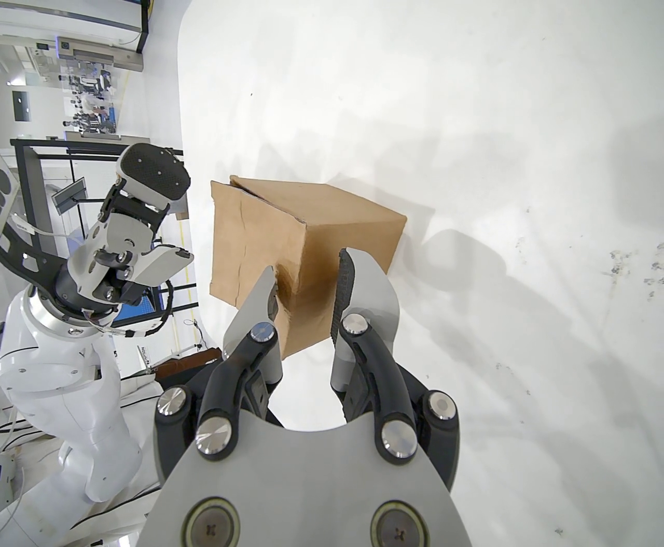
From where the picture was taken, pixel (189, 71) is about 397mm away.
Looking through the camera, pixel (530, 408) is about 114mm away.
Along the camera's viewing axis, pixel (382, 195) is 164mm out.
In camera coordinates, pixel (354, 226) has a depth of 121mm.
Pixel (252, 297) is at a depth of 105mm.
